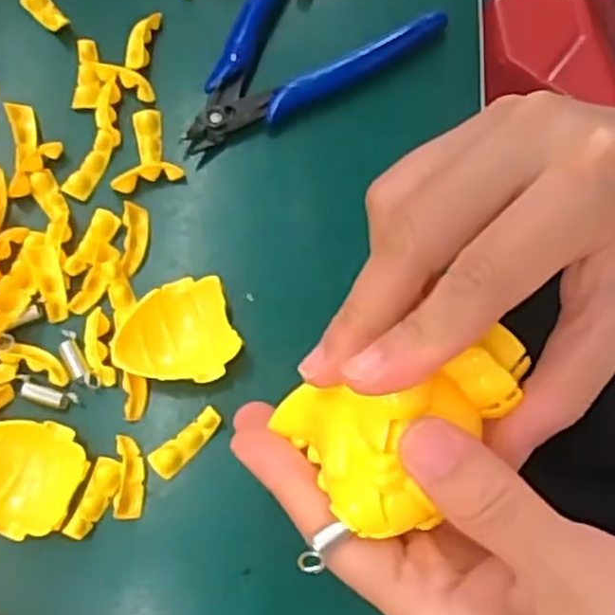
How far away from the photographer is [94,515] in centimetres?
26.4

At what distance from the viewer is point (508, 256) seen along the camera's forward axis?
180 millimetres

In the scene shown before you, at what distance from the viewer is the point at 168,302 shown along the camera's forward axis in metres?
0.282

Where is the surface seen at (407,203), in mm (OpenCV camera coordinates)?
(26, -27, 198)

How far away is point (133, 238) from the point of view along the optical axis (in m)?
0.299

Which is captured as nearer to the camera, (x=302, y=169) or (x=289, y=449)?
(x=289, y=449)

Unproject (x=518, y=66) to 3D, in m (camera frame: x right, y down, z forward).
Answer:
(0.177, -0.201, 0.638)

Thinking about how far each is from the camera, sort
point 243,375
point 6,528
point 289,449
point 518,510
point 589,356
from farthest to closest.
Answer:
point 243,375 > point 6,528 > point 289,449 > point 589,356 > point 518,510

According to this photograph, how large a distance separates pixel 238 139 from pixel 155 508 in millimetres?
152

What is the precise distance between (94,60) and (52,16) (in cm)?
3.1

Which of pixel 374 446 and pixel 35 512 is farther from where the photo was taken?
pixel 35 512

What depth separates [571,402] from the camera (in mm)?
203

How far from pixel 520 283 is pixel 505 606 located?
81mm

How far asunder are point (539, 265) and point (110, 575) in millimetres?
181

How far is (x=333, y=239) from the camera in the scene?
0.295 meters

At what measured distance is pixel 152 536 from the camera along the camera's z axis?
0.870ft

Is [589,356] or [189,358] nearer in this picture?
[589,356]

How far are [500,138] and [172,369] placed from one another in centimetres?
14.2

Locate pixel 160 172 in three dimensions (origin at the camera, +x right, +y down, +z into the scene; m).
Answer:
(-0.060, -0.054, 0.309)

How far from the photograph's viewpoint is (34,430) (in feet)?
0.873

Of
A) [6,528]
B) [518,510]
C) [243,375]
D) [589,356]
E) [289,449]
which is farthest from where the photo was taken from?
[243,375]

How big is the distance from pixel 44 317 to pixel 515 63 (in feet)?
1.614

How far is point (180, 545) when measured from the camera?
0.264 metres
